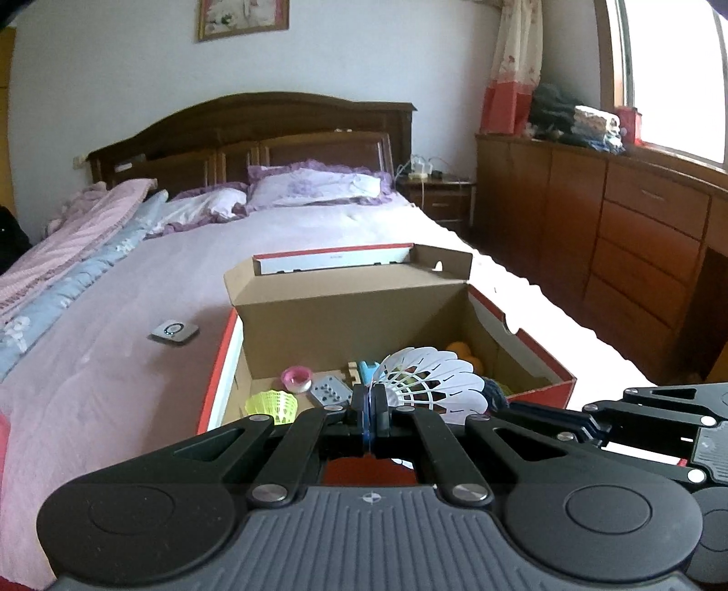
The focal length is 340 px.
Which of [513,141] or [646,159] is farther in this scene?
[513,141]

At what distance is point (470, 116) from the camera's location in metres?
1.964

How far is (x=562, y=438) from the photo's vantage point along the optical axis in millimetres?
124

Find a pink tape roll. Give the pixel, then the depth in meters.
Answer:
[297,378], 0.471 meters

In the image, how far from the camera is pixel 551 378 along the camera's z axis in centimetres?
30.1

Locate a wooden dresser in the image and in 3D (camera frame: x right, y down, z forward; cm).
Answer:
(637, 255), at (103.5, -22.3, 101.9)

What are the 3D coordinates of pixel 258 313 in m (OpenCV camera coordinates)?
(-0.148, 0.001, 0.429)

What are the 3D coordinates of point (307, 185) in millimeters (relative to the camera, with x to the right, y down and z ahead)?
(-335, -663, 1673)

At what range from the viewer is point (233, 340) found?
374 mm

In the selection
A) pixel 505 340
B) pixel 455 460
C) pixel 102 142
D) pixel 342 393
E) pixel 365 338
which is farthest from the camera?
pixel 102 142

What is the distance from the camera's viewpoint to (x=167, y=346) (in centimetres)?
54.6

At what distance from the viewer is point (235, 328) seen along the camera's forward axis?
1.276 feet

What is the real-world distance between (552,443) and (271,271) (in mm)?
630

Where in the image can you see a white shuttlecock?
(430, 384)

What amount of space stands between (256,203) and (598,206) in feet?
5.274

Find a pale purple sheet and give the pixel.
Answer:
(137, 318)

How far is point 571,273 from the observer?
142.2 cm

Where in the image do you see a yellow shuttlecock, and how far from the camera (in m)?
(273, 405), 0.358 m

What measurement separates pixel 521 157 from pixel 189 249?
1707 millimetres

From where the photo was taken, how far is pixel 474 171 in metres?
2.142

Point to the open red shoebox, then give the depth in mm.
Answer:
[537,359], 325 mm

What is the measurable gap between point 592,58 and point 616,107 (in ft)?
1.091

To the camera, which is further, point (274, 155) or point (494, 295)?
point (274, 155)
